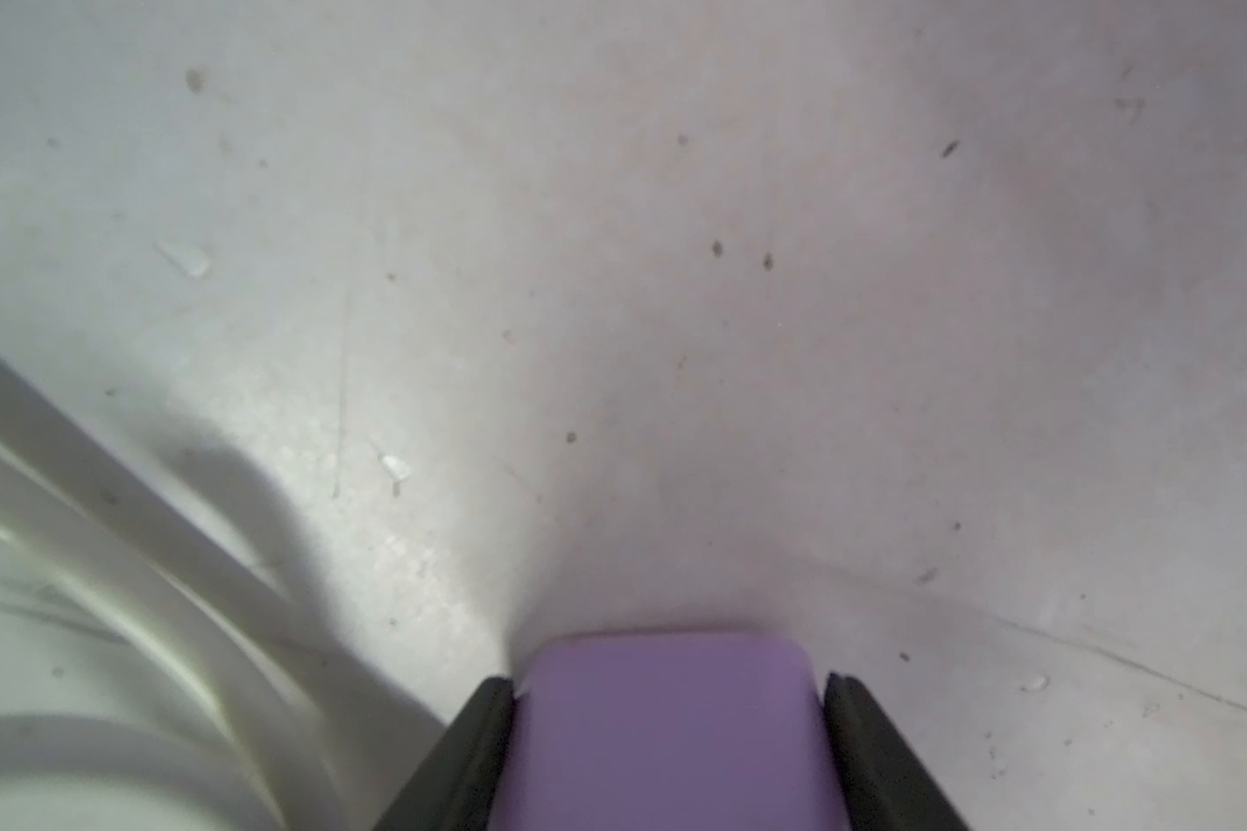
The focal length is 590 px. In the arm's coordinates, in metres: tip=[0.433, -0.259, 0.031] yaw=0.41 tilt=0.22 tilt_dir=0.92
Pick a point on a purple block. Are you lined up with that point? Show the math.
Purple block: at (667, 795)
Where the gripper would land: (678, 711)
Gap right in the picture ≈ -0.005 m
Gap up in the picture ≈ 0.009 m, after correcting for the viewing angle (in raw pixels, the point is below the landing spot)
Picture right, in the arm's axes = (cos(yaw), sin(yaw)) = (cos(0.41), sin(0.41)) = (0.917, 0.399)
Picture up, in the arm's axes = (-sin(yaw), cos(yaw)) = (-0.399, 0.917)
Move = gap right * picture right + gap up * picture up = -0.005 * (0.917, 0.399) + 0.009 * (-0.399, 0.917) = (-0.008, 0.006) m
Target = tip + move = (0.433, -0.259) + (-0.008, 0.006) = (0.425, -0.253) m
Distance to move = sqrt((-0.008)^2 + 0.006^2) = 0.010 m
Lined up (within 0.02 m)? 0.010 < 0.02, so yes
